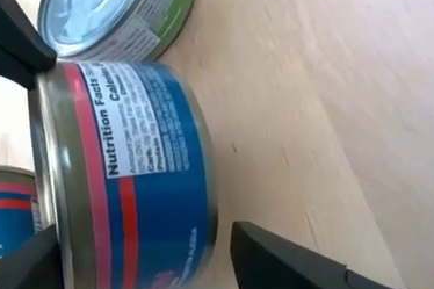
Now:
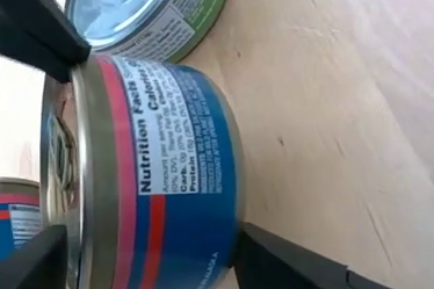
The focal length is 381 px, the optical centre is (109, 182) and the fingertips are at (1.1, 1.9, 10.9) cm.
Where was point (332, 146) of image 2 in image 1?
[279, 155]
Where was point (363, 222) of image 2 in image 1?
[302, 224]
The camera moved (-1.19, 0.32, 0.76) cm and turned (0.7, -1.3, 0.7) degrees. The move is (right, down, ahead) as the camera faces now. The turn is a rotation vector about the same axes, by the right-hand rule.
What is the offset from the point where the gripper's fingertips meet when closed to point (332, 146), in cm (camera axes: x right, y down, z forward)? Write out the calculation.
In image 1: (279, 155)
Lens distortion: small
With the camera's turn undone = (279, 155) rotated by (-0.7, 1.3, -0.7) degrees = (289, 157)
Parallax in x = 289 - 332 = -43 px
Pixels from centre = 289 - 109 = 180 px
Depth = (focal length * move right - pixels from centre * move ahead) / parallax = (381 * (-1.19) - 180 * 0.76) / (-43) = (-453.39 - 136.8) / (-43) = -590.19 / (-43) = 13.7 cm
Right of the camera = (x - centre x) * depth / focal length = (332 - 109) * 13.7 / 381 = 8.0 cm
Down from the camera = (y - centre y) * depth / focal length = (146 - 182) * 13.7 / 381 = -1.3 cm
Offset = (right, down, depth) - fingertips = (8.0, -1.3, 13.7) - (1.1, 1.9, 10.9) = (6.9, -3.2, 2.8) cm
Between the fingers? no
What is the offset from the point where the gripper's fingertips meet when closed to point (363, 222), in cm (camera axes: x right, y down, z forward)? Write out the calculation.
In image 1: (302, 224)
Lens distortion: small
With the camera's turn undone = (302, 224) rotated by (-0.7, 1.3, -0.7) degrees = (314, 227)
Parallax in x = 314 - 363 = -49 px
Pixels from centre = 314 - 109 = 205 px
Depth = (focal length * move right - pixels from centre * move ahead) / parallax = (381 * (-1.19) - 205 * 0.76) / (-49) = (-453.39 - 155.8) / (-49) = -609.19 / (-49) = 12.4 cm
Right of the camera = (x - centre x) * depth / focal length = (363 - 109) * 12.4 / 381 = 8.3 cm
Down from the camera = (y - centre y) * depth / focal length = (222 - 182) * 12.4 / 381 = 1.3 cm
Offset = (right, down, depth) - fingertips = (8.3, 1.3, 12.4) - (1.1, 1.9, 10.9) = (7.2, -0.6, 1.5) cm
Between the fingers? no
